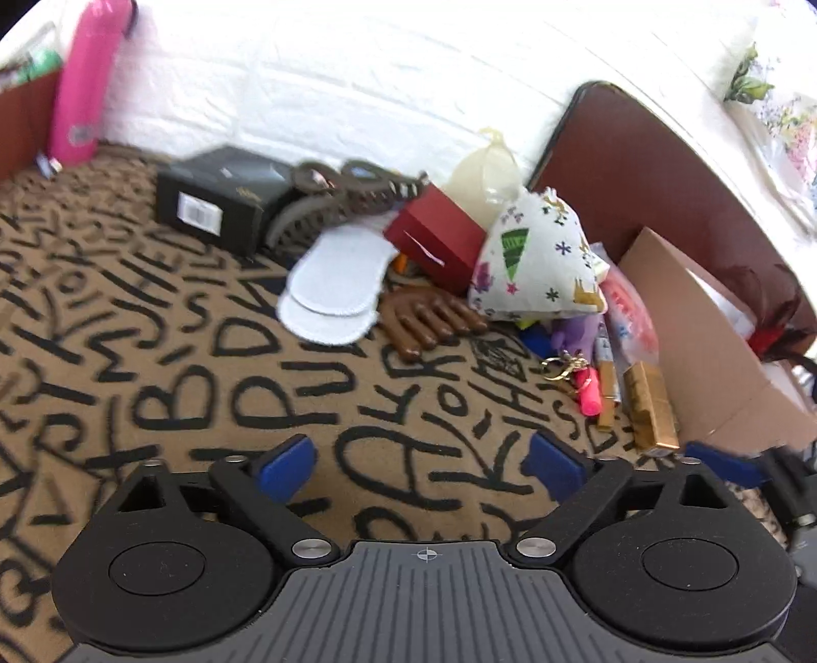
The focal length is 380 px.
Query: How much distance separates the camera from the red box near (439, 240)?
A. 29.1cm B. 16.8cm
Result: A.
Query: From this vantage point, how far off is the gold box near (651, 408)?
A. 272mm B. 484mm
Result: A.
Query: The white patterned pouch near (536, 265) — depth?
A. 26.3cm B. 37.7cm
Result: A.
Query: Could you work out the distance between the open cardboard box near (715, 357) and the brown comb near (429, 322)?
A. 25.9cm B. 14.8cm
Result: A.
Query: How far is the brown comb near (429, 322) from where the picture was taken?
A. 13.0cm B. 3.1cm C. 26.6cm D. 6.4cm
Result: C.
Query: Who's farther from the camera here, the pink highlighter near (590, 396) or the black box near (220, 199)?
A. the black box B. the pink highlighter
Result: B.
